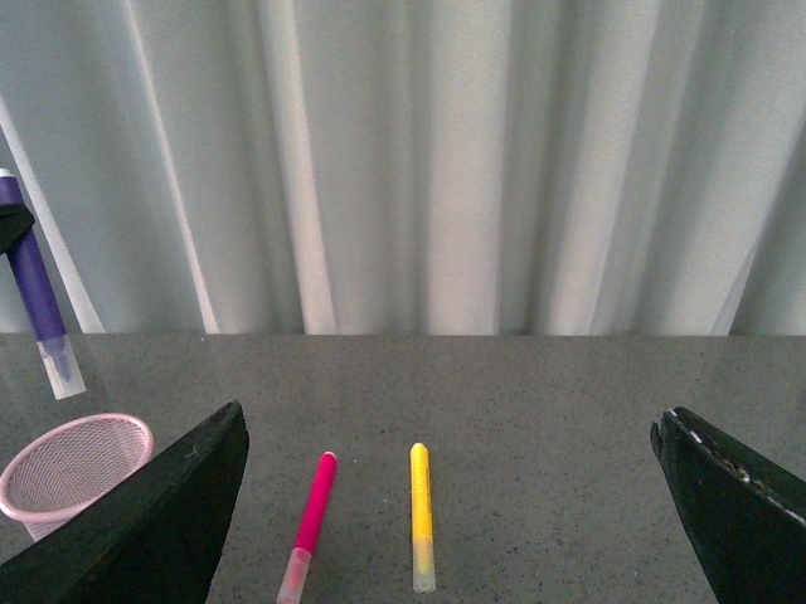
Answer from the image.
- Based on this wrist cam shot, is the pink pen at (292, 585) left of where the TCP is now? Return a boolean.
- true
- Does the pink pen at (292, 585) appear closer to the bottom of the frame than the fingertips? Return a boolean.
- true
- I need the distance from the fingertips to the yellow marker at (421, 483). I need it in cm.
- 34.8 cm
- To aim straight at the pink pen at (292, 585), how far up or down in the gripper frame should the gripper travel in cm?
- 27.9 cm down
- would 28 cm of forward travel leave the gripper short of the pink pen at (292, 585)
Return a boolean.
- false
